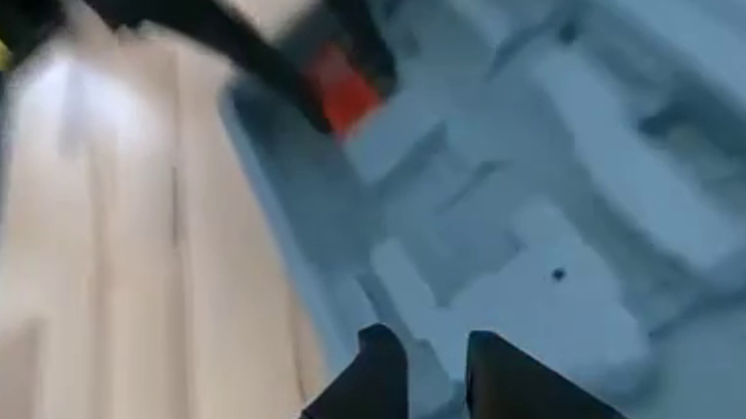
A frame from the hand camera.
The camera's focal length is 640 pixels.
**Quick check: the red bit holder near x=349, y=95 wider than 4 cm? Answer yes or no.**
no

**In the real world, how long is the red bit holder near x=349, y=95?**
2.5 cm

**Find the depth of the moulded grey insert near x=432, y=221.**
18.9 cm

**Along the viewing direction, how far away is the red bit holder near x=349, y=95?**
21.8 cm

